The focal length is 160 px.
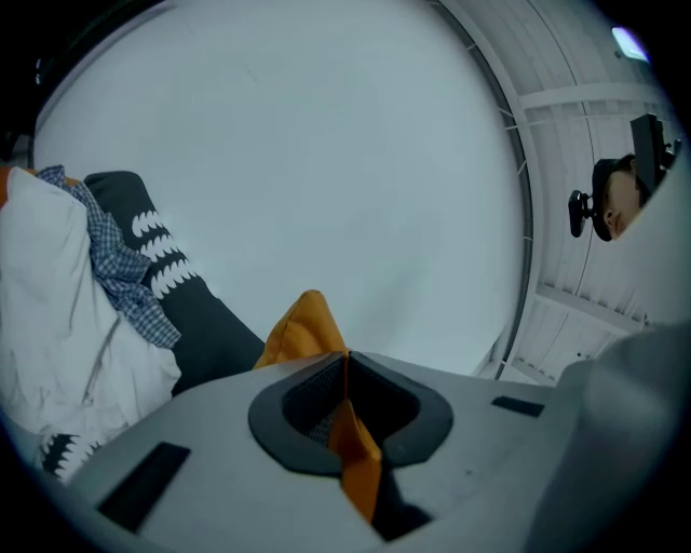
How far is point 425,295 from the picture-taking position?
62.9 centimetres

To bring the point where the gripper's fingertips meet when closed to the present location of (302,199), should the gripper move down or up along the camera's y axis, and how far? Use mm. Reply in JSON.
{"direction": "up", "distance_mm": 233}

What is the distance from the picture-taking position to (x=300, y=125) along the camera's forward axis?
1.041 ft

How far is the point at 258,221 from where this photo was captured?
343 millimetres

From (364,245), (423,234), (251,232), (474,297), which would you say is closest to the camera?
(251,232)

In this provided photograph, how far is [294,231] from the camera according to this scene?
0.38 m

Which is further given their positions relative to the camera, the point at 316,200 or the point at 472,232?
the point at 472,232

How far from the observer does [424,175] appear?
494 mm

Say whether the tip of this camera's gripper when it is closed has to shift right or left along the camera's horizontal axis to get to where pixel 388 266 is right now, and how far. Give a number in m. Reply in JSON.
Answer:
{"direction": "right", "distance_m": 0.130}

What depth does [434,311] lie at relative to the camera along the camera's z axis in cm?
68.5

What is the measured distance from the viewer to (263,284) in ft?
1.25

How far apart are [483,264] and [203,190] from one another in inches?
49.42

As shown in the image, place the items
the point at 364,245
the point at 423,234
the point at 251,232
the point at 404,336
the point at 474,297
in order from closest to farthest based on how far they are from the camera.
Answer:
1. the point at 251,232
2. the point at 364,245
3. the point at 423,234
4. the point at 404,336
5. the point at 474,297

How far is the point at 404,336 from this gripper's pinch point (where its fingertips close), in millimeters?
619

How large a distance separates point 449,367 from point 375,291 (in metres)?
1.01

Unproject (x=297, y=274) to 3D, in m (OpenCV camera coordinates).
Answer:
(-0.124, 0.005, 0.410)

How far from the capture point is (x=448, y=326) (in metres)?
0.78

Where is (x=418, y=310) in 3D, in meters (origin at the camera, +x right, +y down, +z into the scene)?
(0.301, 0.156, 0.633)

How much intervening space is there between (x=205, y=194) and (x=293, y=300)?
13.26 inches

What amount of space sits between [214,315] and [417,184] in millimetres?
693

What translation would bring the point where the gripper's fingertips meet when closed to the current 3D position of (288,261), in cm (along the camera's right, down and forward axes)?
(-15.0, -8.1, 28.4)

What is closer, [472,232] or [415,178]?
[415,178]

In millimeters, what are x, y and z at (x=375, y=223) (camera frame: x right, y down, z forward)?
(87, -147, 464)

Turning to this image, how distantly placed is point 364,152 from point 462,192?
1.666 ft

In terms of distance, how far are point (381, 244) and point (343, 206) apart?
0.16m

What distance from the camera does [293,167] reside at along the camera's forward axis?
13.46 inches

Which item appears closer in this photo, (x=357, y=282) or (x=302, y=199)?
(x=302, y=199)
